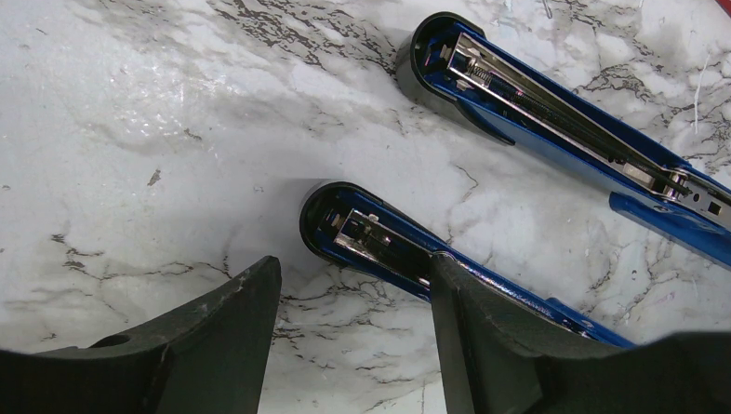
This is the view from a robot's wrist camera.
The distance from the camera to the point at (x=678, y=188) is 7.2 in.
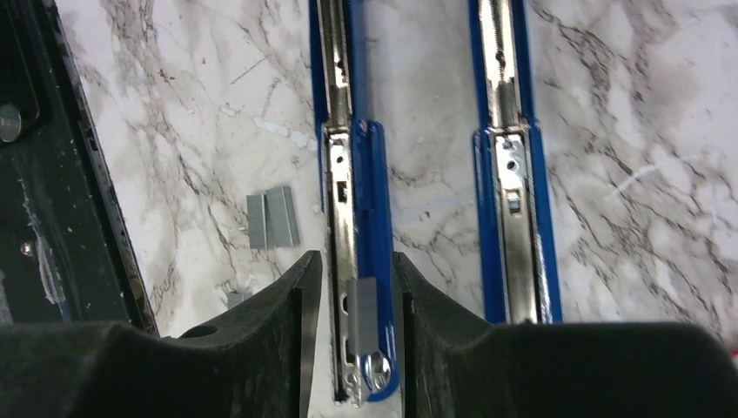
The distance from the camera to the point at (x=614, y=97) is 6.7 in.
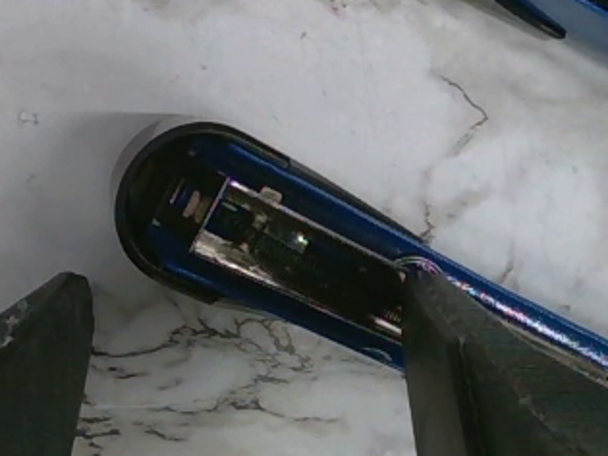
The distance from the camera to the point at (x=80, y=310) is 5.4 in.
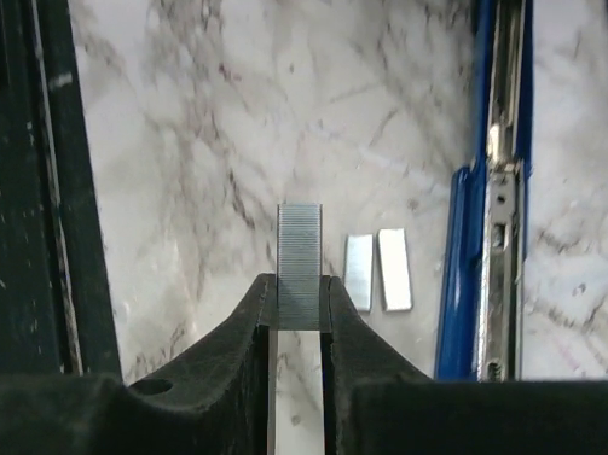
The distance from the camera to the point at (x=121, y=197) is 10.1 in.
